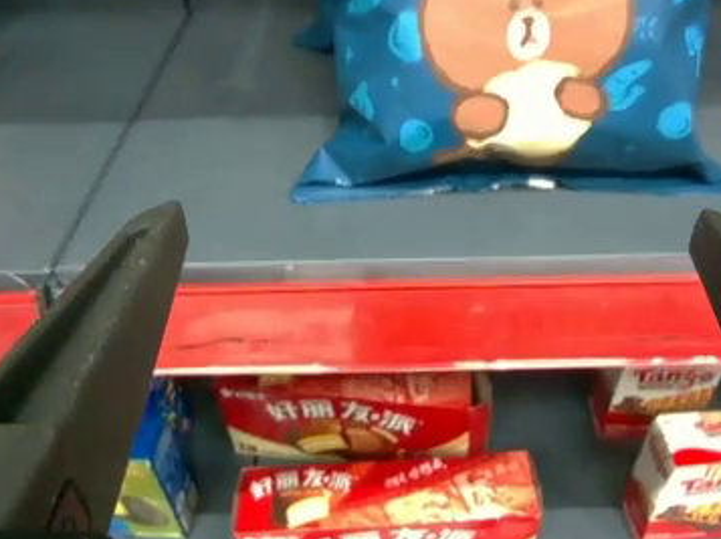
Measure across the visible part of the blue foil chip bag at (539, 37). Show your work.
True size ≈ 17.8 cm
Endpoints: (334, 42), (706, 34)
Size in the image = √((706 - 334)² + (42 - 34)²) = 372 px
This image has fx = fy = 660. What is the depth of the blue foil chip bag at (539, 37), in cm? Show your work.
Depth = focal length × true size / size in the image = 660 × 17.8 / 372 = 31.6 cm
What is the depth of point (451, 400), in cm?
59.3
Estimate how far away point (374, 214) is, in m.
0.318
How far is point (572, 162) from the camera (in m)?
0.330
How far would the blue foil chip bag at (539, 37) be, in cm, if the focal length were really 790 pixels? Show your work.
Depth = focal length × true size / size in the image = 790 × 17.8 / 372 = 37.8 cm
